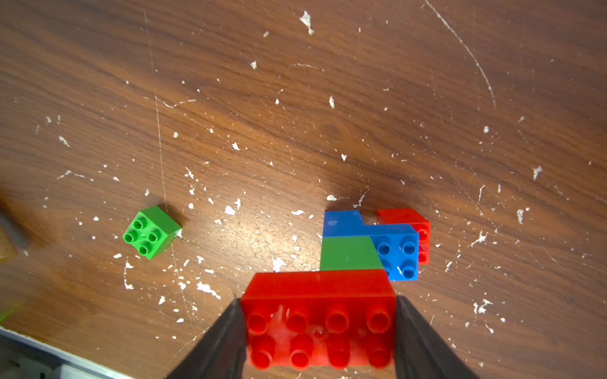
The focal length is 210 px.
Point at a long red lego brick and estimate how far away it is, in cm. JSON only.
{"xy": [321, 317], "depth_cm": 8.3}
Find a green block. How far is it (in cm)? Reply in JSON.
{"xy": [150, 233], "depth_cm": 18.9}
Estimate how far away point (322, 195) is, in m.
0.19
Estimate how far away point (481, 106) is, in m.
0.17
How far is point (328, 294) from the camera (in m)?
0.08
